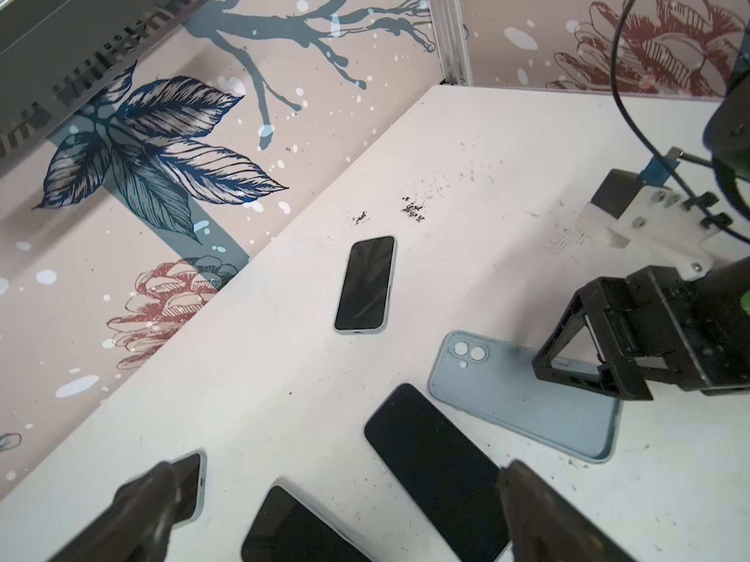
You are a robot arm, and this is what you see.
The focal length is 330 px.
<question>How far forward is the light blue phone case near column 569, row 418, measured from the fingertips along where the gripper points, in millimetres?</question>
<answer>143mm</answer>
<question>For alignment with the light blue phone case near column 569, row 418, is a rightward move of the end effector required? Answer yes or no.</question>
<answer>yes</answer>
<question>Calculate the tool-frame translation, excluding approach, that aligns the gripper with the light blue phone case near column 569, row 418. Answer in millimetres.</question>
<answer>200mm right and 133mm down</answer>
